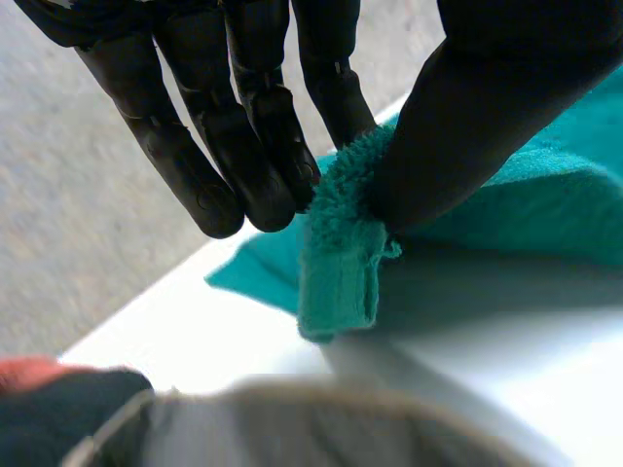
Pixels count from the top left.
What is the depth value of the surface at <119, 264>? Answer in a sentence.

I'd say 542 mm.

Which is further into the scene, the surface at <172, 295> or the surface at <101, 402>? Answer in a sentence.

The surface at <172, 295> is deeper.

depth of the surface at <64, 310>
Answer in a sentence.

I'd estimate 519 mm.

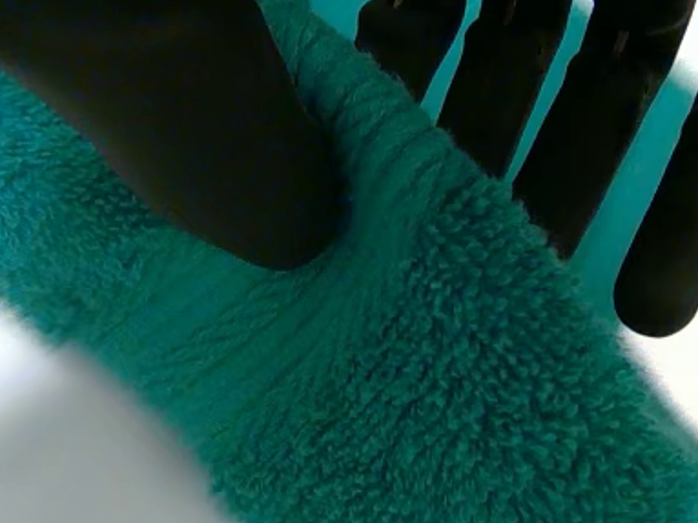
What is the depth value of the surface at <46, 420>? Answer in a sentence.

I'd say 132 mm.

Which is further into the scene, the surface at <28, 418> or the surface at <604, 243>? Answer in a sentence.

The surface at <604, 243> is deeper.

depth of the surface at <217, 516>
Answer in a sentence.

I'd estimate 133 mm.

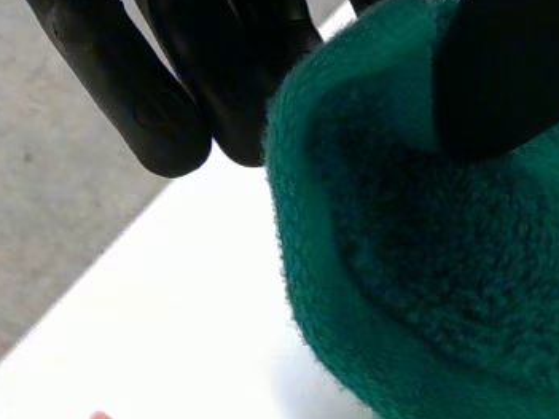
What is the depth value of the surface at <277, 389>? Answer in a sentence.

I'd say 295 mm.

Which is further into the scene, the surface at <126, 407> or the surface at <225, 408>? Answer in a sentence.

The surface at <126, 407> is deeper.

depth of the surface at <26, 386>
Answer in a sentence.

I'd estimate 476 mm.

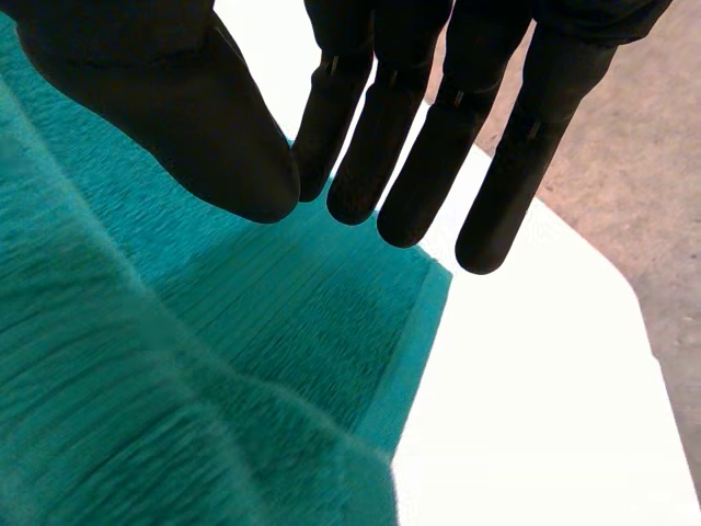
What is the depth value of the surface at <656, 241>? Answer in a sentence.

I'd say 523 mm.

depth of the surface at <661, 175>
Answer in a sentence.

I'd estimate 494 mm.

